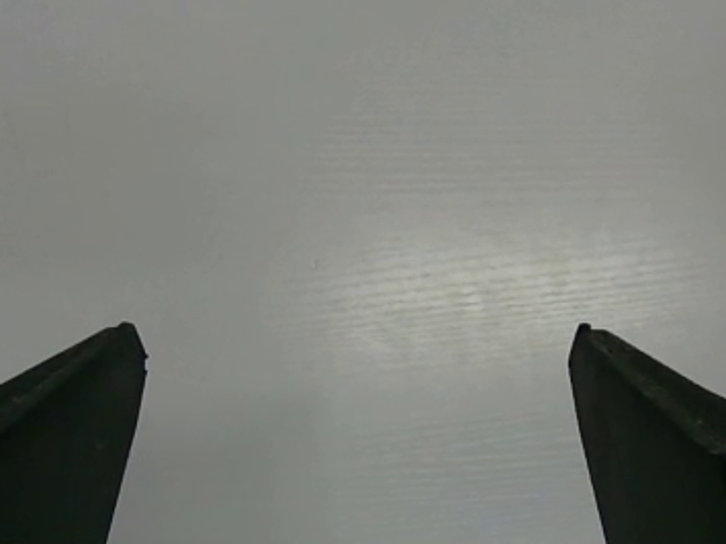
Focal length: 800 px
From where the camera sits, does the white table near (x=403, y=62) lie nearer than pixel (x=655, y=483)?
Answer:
No
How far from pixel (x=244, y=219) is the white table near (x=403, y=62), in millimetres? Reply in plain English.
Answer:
The estimated distance from pixel (x=244, y=219) to the white table near (x=403, y=62) is 106 mm.
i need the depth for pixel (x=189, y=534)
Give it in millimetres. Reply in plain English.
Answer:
The distance from the camera to pixel (x=189, y=534) comes out to 336 mm.
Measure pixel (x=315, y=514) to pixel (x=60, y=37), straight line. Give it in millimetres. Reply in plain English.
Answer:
Measured in 3D, the distance from pixel (x=315, y=514) to pixel (x=60, y=37) is 235 mm.
